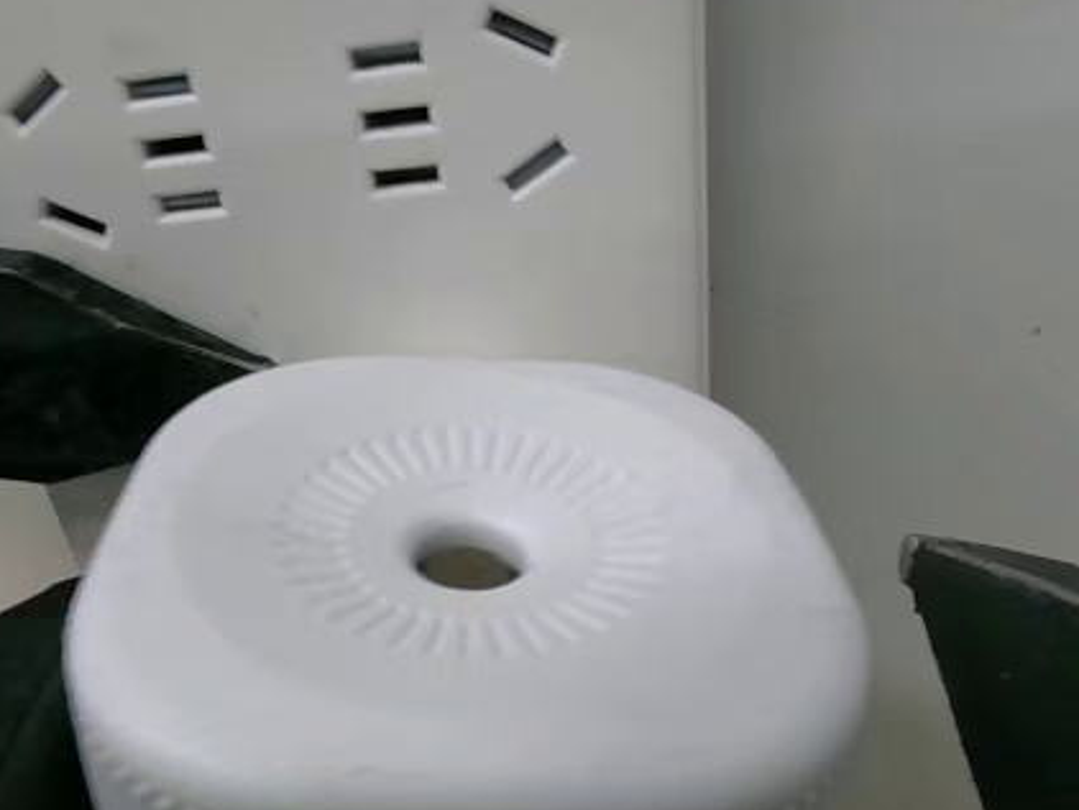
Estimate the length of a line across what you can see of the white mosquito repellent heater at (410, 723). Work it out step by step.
Physical span: about 5.1 cm
Endpoints: (75, 723), (860, 723)
Span in pixels = 860 - 75 = 785 px
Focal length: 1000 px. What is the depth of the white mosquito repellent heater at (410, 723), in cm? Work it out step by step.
Depth = focal length * physical span / span in pixels = 1000 * 5.1 / 785 = 6.5 cm
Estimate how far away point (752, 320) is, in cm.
14.2
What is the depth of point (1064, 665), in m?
0.075
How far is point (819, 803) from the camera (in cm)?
6.5
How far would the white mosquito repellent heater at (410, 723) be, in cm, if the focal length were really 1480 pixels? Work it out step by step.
Depth = focal length * physical span / span in pixels = 1480 * 5.1 / 785 = 9.6 cm
